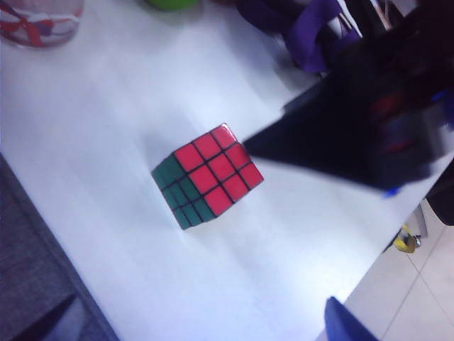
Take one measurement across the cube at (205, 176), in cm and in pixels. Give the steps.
Real size ≈ 5.6 cm
Edge pixels: (186, 144), (226, 210)
Apparent size = sqrt((226 - 186)^2 + (210 - 144)^2) = 77 px
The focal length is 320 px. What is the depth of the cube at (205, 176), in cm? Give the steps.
Depth = focal length * real size / apparent size = 320 * 5.6 / 77 = 23.3 cm
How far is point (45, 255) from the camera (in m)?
0.202
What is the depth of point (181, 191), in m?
0.243
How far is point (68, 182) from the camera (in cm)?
24.0
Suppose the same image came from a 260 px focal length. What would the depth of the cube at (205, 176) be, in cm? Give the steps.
Depth = focal length * real size / apparent size = 260 * 5.6 / 77 = 18.9 cm
